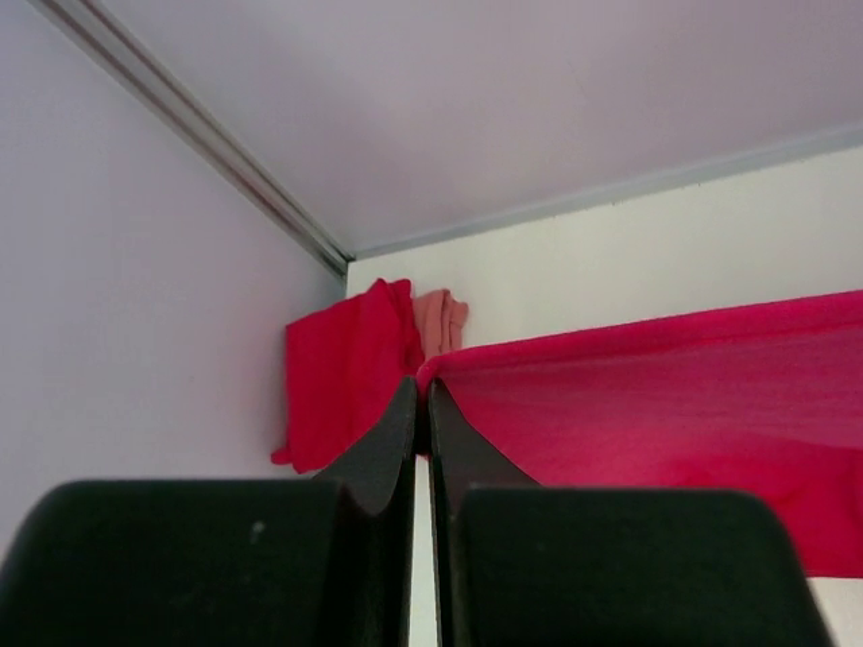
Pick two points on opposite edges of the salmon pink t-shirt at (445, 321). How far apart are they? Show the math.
Actual size ≈ 6.5 cm
Endpoints: (417, 328), (467, 316)
Size in the image = √((467 − 417)² + (328 − 316)²) = 51 px
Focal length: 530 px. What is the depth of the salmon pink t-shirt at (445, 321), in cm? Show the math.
Depth = focal length × actual size / size in the image = 530 × 6.5 / 51 = 67.5 cm
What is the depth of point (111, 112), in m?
0.46
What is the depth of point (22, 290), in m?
0.36
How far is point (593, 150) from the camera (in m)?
0.60
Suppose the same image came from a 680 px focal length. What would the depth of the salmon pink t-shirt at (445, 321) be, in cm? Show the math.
Depth = focal length × actual size / size in the image = 680 × 6.5 / 51 = 86.7 cm
